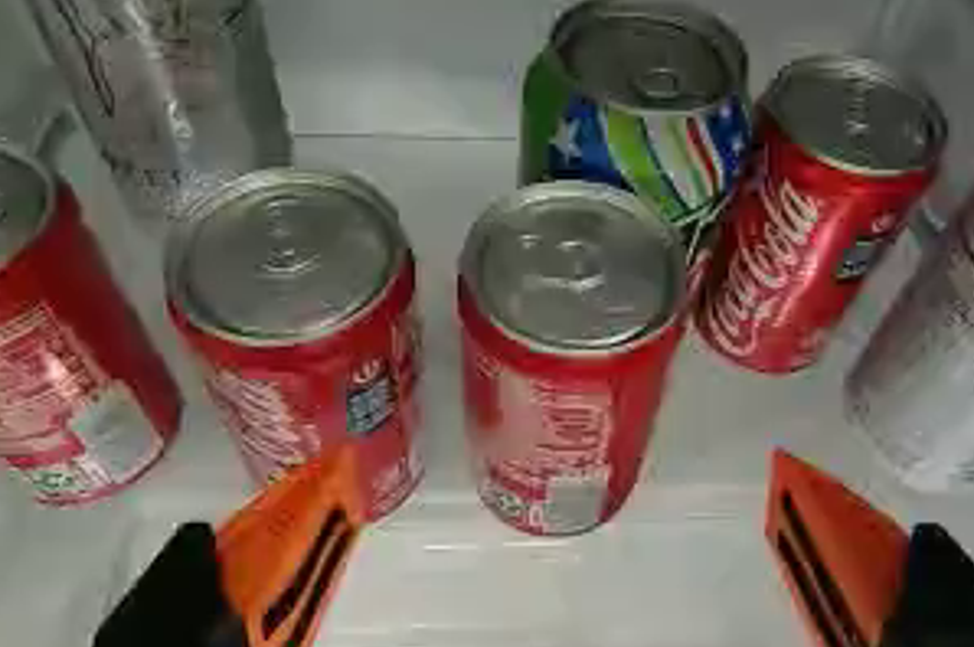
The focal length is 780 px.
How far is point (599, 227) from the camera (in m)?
0.19
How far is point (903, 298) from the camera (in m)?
0.24
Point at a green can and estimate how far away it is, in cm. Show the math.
Pixel: (635, 96)
Edge pixels: (538, 59), (743, 161)
Apparent size = √((743 - 538)² + (161 - 59)²) = 229 px
True size ≈ 6.3 cm
Distance from the camera = focal length × true size / apparent size = 780 × 6.3 / 229 = 21.5 cm
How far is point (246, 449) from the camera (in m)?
0.21
